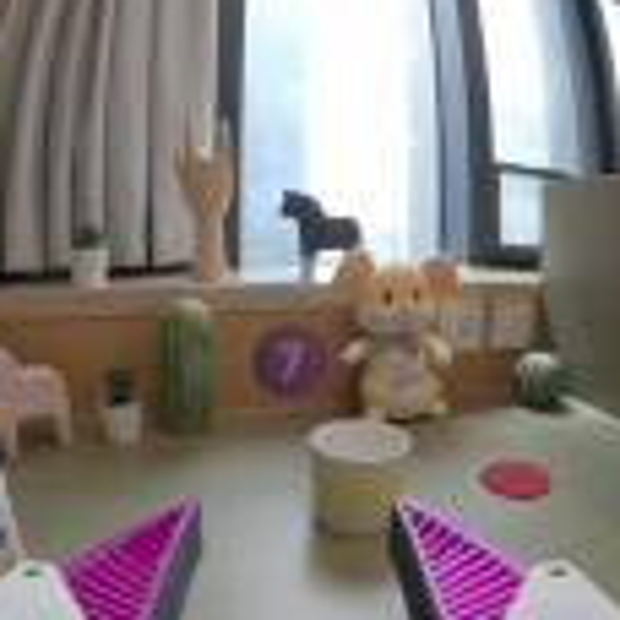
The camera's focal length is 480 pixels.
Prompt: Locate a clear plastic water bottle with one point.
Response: not in the image

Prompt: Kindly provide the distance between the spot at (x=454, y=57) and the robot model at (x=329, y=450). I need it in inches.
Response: no robot model in view

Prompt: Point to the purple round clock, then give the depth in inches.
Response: (x=290, y=361), 29.3 inches

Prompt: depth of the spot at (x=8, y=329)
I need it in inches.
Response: 24.7 inches

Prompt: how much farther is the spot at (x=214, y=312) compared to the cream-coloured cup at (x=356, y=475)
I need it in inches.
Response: 12.2 inches

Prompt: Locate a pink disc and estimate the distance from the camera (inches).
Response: (x=513, y=481), 19.5 inches

